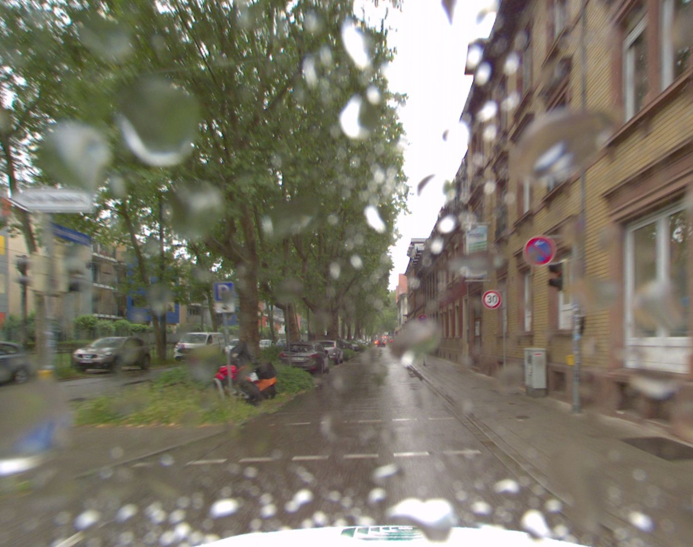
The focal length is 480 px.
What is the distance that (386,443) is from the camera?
723cm

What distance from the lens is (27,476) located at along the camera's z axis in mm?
5752

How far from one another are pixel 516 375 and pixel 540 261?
594cm

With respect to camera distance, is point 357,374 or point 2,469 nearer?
point 2,469

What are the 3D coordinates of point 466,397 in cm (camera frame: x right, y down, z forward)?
(320, 326, 1233)

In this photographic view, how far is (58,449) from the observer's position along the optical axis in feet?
19.6

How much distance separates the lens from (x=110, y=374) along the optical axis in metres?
6.36

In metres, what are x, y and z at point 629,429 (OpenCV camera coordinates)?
(4.33, 2.34, 6.90)

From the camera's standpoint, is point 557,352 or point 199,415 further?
point 557,352

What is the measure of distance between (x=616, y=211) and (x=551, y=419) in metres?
3.80

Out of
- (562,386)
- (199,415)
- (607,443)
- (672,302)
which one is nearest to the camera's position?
(607,443)

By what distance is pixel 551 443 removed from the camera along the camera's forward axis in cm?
657

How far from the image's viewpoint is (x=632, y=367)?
7.97m

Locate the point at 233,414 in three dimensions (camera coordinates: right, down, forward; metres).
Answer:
(-2.33, 2.95, 10.01)

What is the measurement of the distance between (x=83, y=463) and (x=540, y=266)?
8.44 m

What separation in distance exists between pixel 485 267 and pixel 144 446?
14.1 m

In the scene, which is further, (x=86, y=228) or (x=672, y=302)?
(x=86, y=228)

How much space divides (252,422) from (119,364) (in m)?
4.02

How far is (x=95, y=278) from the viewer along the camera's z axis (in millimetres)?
8244

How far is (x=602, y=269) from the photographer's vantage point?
8961 millimetres

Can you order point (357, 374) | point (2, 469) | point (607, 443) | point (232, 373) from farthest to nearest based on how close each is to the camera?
point (357, 374)
point (232, 373)
point (607, 443)
point (2, 469)

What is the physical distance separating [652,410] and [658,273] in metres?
3.11

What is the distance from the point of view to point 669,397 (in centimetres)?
658
